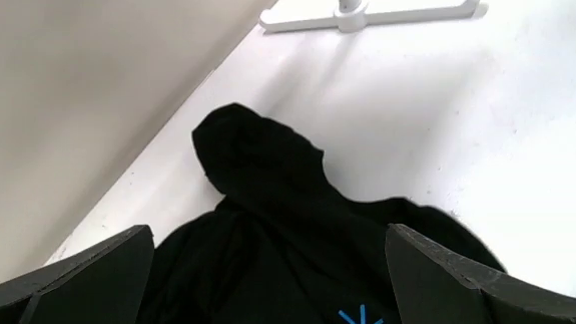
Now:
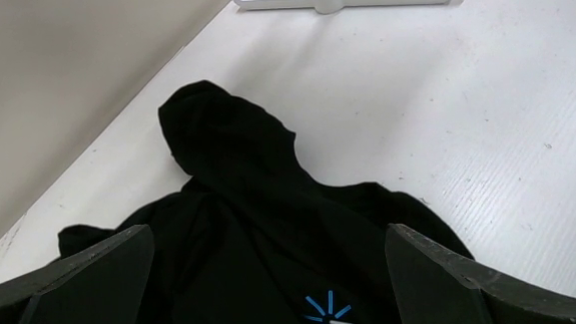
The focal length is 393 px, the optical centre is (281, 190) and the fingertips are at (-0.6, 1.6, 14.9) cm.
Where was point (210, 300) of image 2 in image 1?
[246, 315]
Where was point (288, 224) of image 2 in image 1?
[318, 240]
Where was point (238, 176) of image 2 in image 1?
[270, 194]
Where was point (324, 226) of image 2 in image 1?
[353, 241]
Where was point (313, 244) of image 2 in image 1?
[343, 259]
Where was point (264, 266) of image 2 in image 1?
[297, 281]
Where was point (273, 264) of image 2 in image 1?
[306, 280]
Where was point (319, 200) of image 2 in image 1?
[346, 215]
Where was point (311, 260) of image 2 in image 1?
[342, 275]
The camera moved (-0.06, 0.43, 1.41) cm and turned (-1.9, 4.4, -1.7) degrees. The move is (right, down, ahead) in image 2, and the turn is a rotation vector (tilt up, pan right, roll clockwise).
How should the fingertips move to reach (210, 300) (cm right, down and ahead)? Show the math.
In image 1: (246, 315)
Lens distortion: small
Corrected for the turn = (246, 315) rotated by (1.9, -4.4, 1.7) degrees = (212, 300)
Disparity in x = 212 - 210 = 2 px, too small to triangulate
Depth ≈ 33.3 cm
Right of the camera = (x - centre x) · depth / focal length = (210 - 281) · 33.3 / 393 = -6.0 cm
Down from the camera = (y - centre y) · depth / focal length = (300 - 190) · 33.3 / 393 = 9.3 cm
Offset = (right, down, depth) - fingertips = (-6.0, 9.3, 33.3) - (-0.6, 1.6, 14.9) = (-5.4, 7.7, 18.4) cm
If I closed now, would that point be between the fingertips? no
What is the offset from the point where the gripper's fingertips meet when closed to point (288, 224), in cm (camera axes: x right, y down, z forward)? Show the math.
In image 1: (318, 240)
Lens distortion: small
Corrected for the turn = (318, 240) rotated by (1.9, -4.4, 1.7) degrees = (286, 227)
Disparity in y = 227 - 224 = 3 px, too small to triangulate
Depth ≈ 36.2 cm
Right of the camera = (x - centre x) · depth / focal length = (288 - 281) · 36.2 / 393 = 0.6 cm
Down from the camera = (y - centre y) · depth / focal length = (224 - 190) · 36.2 / 393 = 3.1 cm
Offset = (right, down, depth) - fingertips = (0.6, 3.1, 36.2) - (-0.6, 1.6, 14.9) = (1.2, 1.5, 21.3) cm
If I closed now, would that point be between the fingertips? no
